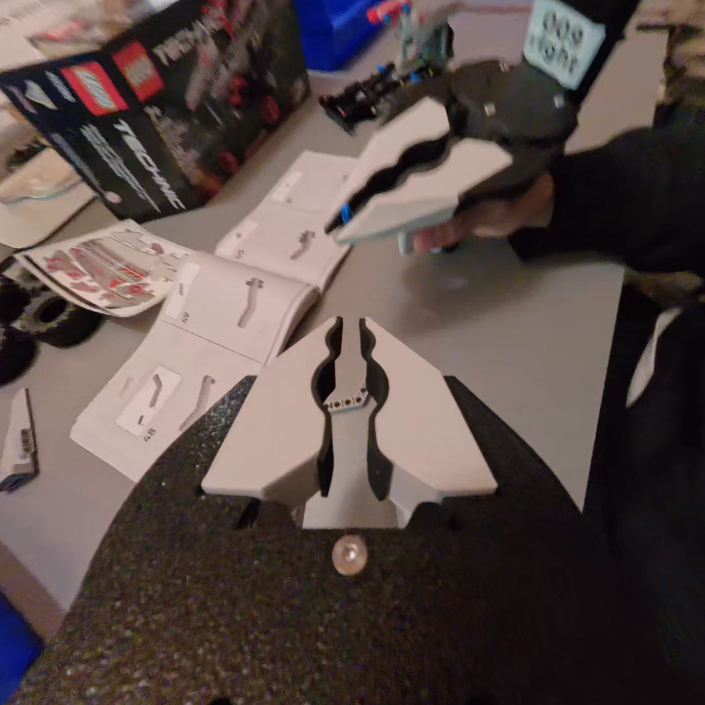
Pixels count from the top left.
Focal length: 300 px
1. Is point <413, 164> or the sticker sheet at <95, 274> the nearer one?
point <413, 164>
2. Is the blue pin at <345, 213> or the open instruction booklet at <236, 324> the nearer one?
blue pin
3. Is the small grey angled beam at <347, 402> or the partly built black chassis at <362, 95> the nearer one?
small grey angled beam
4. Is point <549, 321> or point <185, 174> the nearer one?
point <549, 321>
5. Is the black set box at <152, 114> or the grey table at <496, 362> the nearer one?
grey table
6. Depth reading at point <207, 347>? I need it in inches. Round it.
10
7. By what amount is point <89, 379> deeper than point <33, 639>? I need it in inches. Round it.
3
